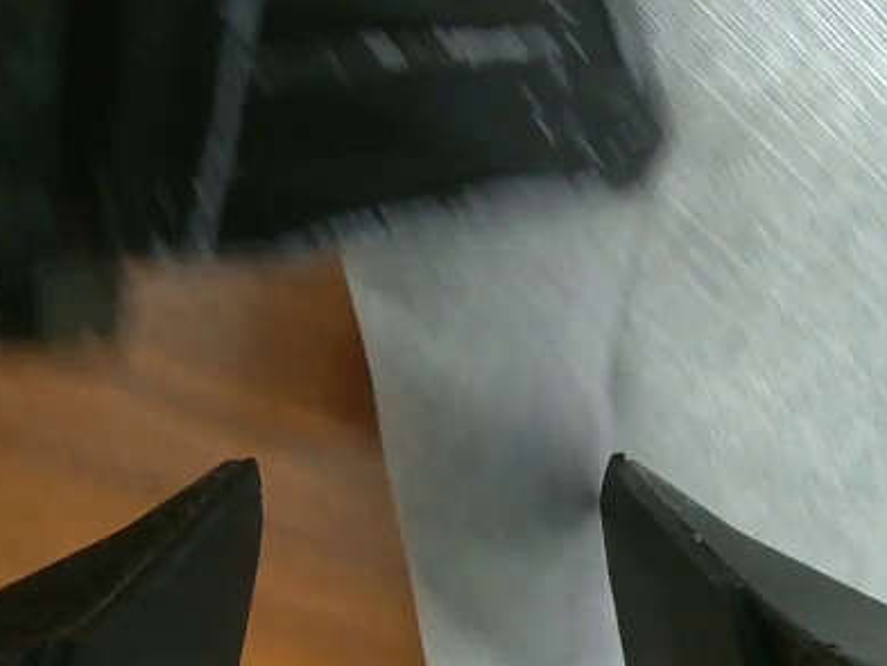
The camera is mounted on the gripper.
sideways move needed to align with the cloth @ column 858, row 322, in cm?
Should be 8.1 cm to the right.
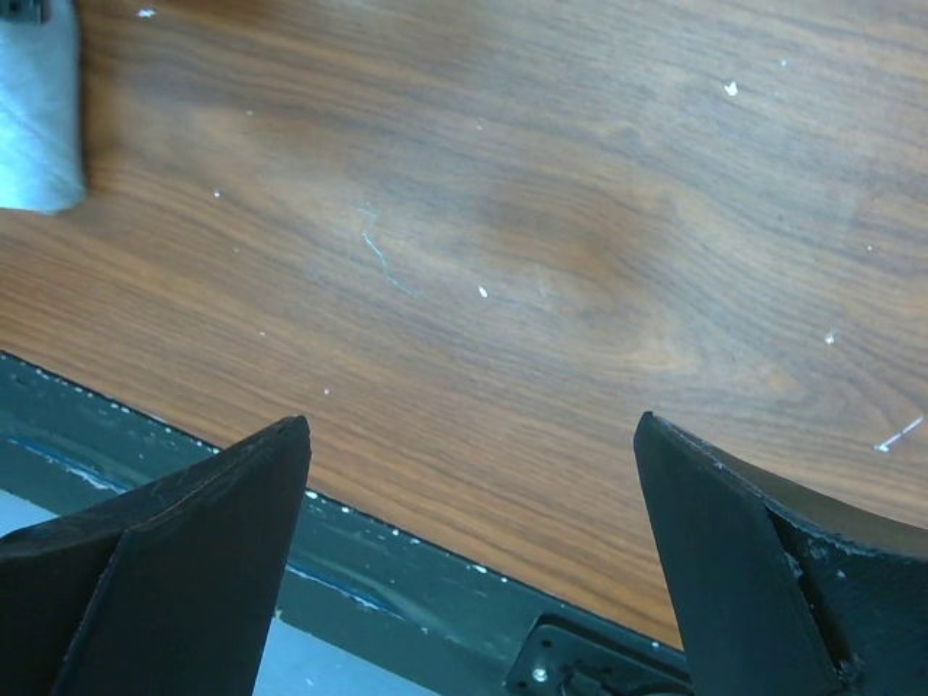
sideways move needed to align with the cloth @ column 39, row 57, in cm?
Should be 21.1 cm to the left.
